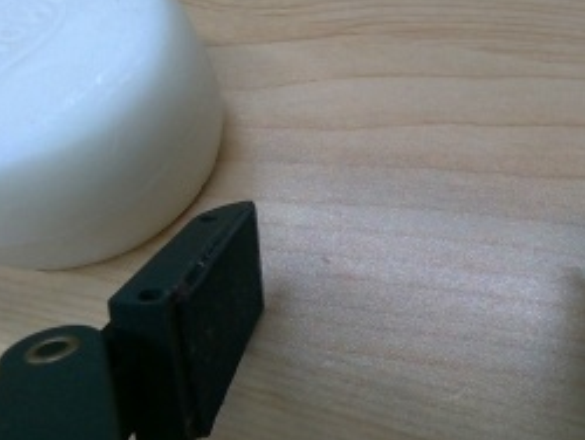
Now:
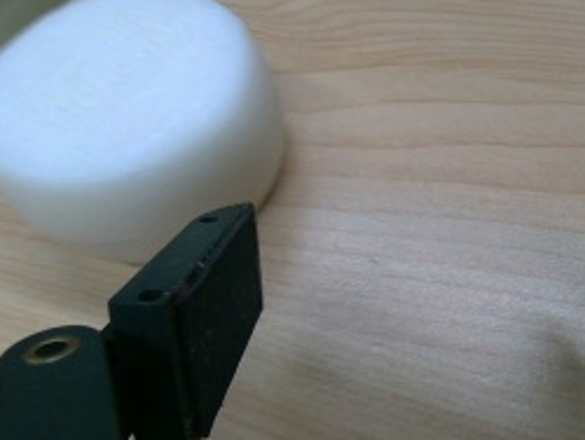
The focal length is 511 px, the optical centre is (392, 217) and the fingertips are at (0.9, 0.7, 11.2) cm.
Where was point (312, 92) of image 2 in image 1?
[257, 66]
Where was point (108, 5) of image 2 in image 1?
out of view
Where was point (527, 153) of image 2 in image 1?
[501, 133]
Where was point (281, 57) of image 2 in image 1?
[223, 26]
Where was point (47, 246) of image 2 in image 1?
out of view
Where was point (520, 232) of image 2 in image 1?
[493, 224]
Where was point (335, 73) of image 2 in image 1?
[285, 45]
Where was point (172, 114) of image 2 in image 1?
[70, 91]
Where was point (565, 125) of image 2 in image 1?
[542, 101]
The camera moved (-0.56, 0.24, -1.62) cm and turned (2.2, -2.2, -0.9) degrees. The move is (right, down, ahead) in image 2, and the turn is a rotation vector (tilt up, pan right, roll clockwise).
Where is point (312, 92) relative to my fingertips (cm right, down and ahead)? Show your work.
In image 1: (257, 66)
Lens distortion: small
With the camera's turn undone = (257, 66) rotated by (-2.2, 2.2, 0.9) degrees = (281, 86)
Parallax in x = 281 - 312 = -31 px
Pixels from centre = 281 - 392 = -111 px
Depth = (focal length * move right - pixels from centre * move ahead) / parallax = (511 * (-0.56) - (-111) * (-1.62)) / (-31) = (-286.16 - 179.82) / (-31) = -465.98 / (-31) = 15.0 cm
Right of the camera = (x - centre x) * depth / focal length = (312 - 392) * 15.0 / 511 = -2.3 cm
Down from the camera = (y - centre y) * depth / focal length = (92 - 217) * 15.0 / 511 = -3.7 cm
From the fingertips = (right, down, depth) - fingertips = (-2.3, -3.7, 15.0) - (0.9, 0.7, 11.2) = (-3.2, -4.4, 3.8) cm
Would closing now pinch that exact spot? no
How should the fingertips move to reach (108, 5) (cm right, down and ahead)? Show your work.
In image 1: out of view, so can't triangulate
Estimated depth: about 12.1 cm
Right of the camera = (x - centre x) * depth / focal length = (108 - 392) * 12.1 / 511 = -6.7 cm
Down from the camera = (y - centre y) * depth / focal length = (5 - 217) * 12.1 / 511 = -5.0 cm
From the fingertips = (right, down, depth) - fingertips = (-6.7, -5.0, 12.1) - (0.9, 0.7, 11.2) = (-7.6, -5.7, 0.9) cm
Would closing now pinch that exact spot? no
